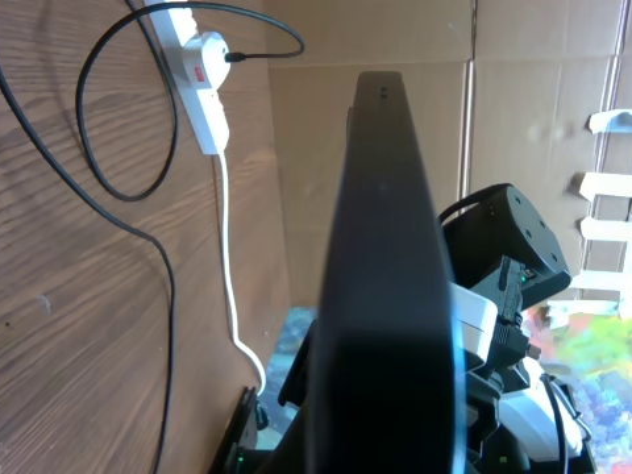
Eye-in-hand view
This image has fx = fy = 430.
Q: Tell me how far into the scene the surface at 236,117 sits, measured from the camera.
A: approximately 29 in
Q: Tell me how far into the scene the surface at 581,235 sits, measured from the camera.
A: approximately 39 in
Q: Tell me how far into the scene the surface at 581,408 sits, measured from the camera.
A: approximately 45 in
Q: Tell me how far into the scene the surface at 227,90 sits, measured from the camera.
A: approximately 27 in
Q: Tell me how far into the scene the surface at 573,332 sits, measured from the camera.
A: approximately 42 in
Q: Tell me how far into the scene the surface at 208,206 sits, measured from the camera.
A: approximately 24 in
